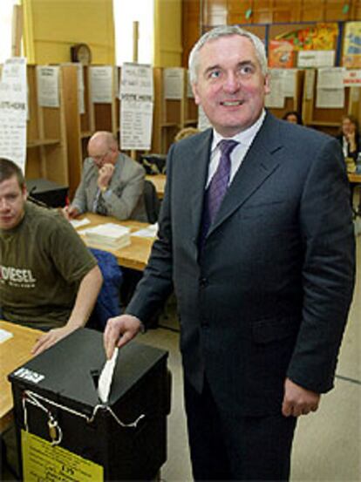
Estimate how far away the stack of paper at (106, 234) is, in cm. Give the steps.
Edges: (81, 232), (130, 236)
Physical size ≈ 31.1 cm
Apparent size = √((130 − 81)² + (236 − 232)²) = 49 px
Focal length ≈ 480 px
Depth = focal length × physical size ÷ apparent size = 480 × 31.1 ÷ 49 = 304.7 cm
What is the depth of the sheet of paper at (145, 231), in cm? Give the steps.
Edges: (131, 235), (158, 228)
Physical size ≈ 18.5 cm
Apparent size = √((158 − 131)² + (235 − 228)²) = 28 px
Depth = focal length × physical size ÷ apparent size = 480 × 18.5 ÷ 28 = 317.1 cm
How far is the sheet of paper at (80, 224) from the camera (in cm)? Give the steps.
Edges: (72, 225), (89, 219)
Physical size ≈ 13.1 cm
Apparent size = √((89 − 72)² + (225 − 219)²) = 18 px
Depth = focal length × physical size ÷ apparent size = 480 × 13.1 ÷ 18 = 349.3 cm
